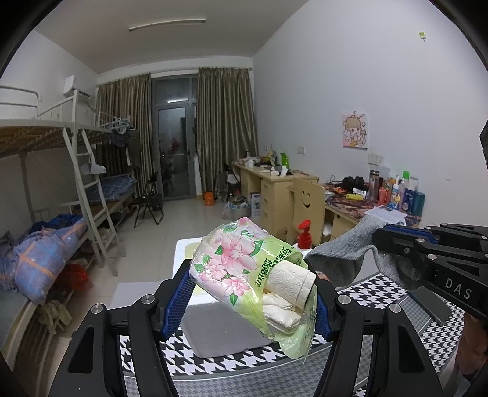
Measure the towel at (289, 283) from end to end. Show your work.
True span ≈ 1.9 cm
Opposite edges: (282, 298), (299, 265)
Span in pixels = sqrt((299 - 282)^2 + (298 - 265)^2) = 37 px
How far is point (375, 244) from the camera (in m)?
0.132
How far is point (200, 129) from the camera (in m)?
3.335
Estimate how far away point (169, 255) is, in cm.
187.6
